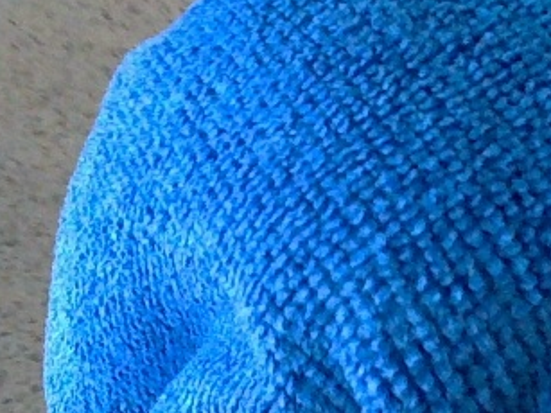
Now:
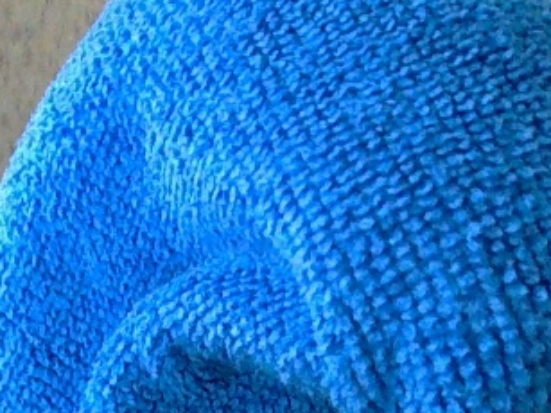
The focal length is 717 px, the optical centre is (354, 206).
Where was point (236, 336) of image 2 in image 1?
moved
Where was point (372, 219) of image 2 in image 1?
moved
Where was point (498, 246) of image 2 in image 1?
moved
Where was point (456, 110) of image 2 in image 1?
moved
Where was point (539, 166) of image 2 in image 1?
moved
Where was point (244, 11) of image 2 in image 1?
moved
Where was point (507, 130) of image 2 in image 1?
moved
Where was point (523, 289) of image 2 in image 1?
moved
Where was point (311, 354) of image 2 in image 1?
moved
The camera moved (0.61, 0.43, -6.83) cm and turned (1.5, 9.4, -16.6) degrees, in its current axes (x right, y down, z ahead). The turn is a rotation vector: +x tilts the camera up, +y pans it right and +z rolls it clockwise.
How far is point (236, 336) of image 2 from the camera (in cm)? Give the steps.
Match in image 1: it moved, so can't triangulate
Depth by eye ≈ 7.8 cm
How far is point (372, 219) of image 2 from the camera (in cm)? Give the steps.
Match in image 1: it moved, so can't triangulate
Depth by eye ≈ 7.0 cm
